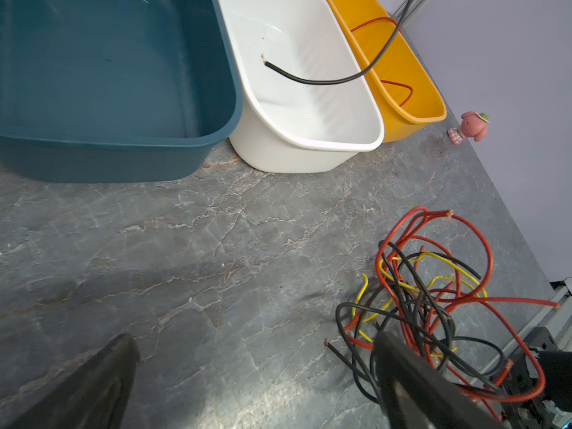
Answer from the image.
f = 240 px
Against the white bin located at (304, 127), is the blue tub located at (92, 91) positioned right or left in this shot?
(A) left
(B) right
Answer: A
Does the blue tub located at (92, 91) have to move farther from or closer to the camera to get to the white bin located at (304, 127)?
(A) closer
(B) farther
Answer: B
